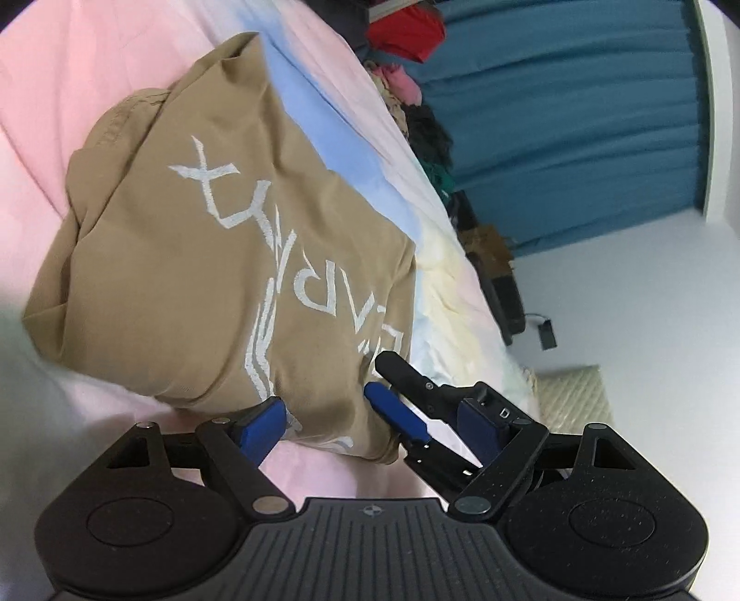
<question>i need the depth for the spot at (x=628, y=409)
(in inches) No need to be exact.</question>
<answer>52 inches</answer>
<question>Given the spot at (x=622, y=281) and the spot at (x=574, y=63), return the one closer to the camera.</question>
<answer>the spot at (x=574, y=63)</answer>
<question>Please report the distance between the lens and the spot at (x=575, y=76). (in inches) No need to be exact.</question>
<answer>44 inches</answer>
